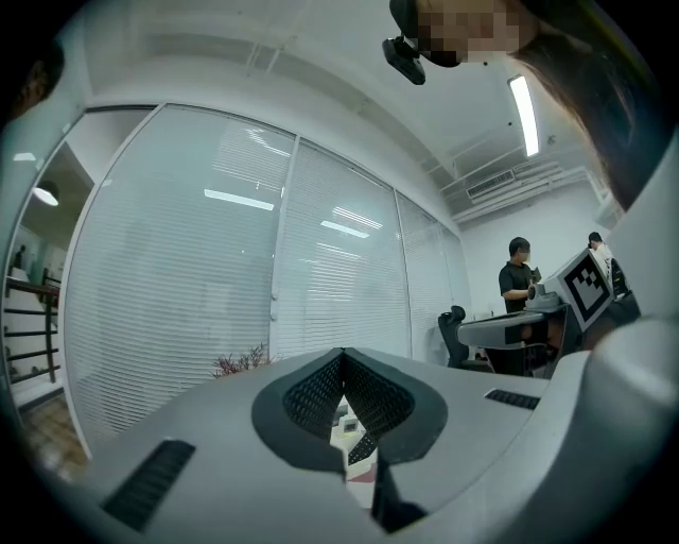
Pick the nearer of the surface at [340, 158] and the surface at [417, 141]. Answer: the surface at [340, 158]
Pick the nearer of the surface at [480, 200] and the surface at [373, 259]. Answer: the surface at [373, 259]
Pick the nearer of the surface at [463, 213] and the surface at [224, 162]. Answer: the surface at [224, 162]
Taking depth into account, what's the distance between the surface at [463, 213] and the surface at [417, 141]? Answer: 5.5ft
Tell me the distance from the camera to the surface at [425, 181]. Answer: 7.7ft
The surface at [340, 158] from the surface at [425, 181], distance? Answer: 6.4ft
